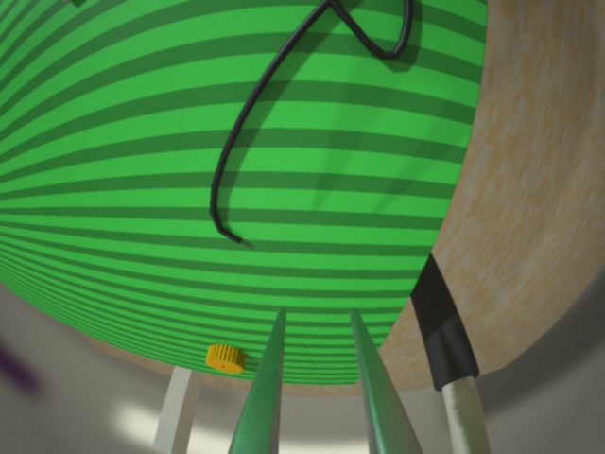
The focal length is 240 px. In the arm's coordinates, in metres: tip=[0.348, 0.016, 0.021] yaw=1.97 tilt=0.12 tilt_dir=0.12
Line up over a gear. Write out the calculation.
Gear: at (226, 358)
Spot straight below the gripper: (317, 247)
Error right in the image ≈ -0.092 m
Error up in the image ≈ -0.158 m
Image right, in the arm's axes = (cos(yaw), sin(yaw)) = (cos(1.97), sin(1.97)) = (-0.389, 0.921)
Image up, in the arm's axes = (-sin(yaw), cos(yaw)) = (-0.921, -0.389)
Move = error right * image right + error up * image up = -0.092 * (-0.389, 0.921) + (-0.158) * (-0.921, -0.389) = (0.181, -0.023) m
Goal = tip + move = (0.348, 0.016) + (0.181, -0.023) = (0.529, -0.007) m
Distance to move = sqrt(0.181^2 + (-0.023)^2) = 0.182 m
Lined up already (within 0.02 m)? 0.182 >= 0.02, so no
